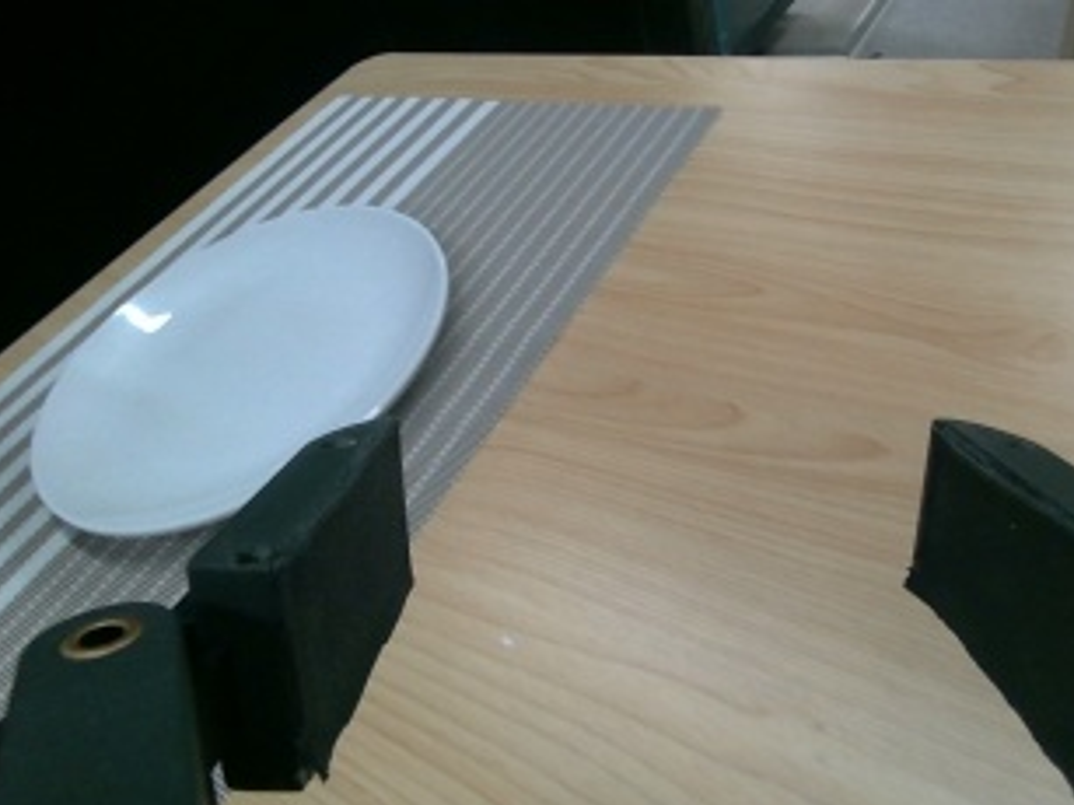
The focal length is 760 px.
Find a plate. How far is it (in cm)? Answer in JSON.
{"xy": [264, 348], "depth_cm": 36.9}
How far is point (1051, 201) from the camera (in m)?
0.300
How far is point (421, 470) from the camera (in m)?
0.292
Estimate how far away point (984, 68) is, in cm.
37.1
